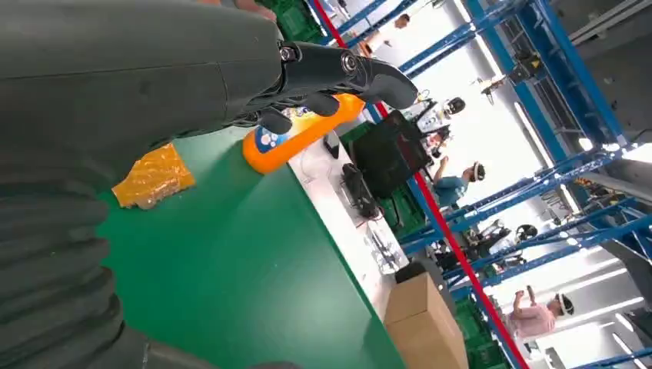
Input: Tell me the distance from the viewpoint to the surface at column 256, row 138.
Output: approximately 57.1 centimetres
